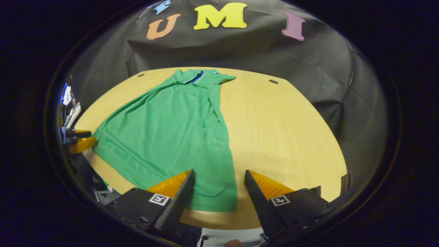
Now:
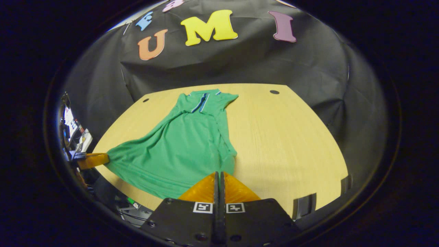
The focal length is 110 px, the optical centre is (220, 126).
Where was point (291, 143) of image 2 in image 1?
[289, 125]
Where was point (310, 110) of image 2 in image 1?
[310, 105]
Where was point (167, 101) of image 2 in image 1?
[162, 76]
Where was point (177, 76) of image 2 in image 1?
[177, 56]
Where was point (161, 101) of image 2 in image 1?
[155, 77]
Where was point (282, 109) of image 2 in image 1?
[279, 95]
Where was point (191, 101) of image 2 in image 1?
[186, 76]
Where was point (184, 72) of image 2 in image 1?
[185, 54]
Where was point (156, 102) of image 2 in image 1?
[151, 77]
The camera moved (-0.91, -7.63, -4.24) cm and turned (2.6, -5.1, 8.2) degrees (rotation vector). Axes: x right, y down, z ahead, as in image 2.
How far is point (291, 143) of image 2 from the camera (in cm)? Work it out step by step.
In image 1: (289, 125)
Lens distortion: too large to triangulate
Depth by eye ≈ 27.0 cm
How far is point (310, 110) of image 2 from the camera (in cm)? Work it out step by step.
In image 1: (310, 105)
Lens distortion: too large to triangulate
Depth by eye ≈ 37.5 cm
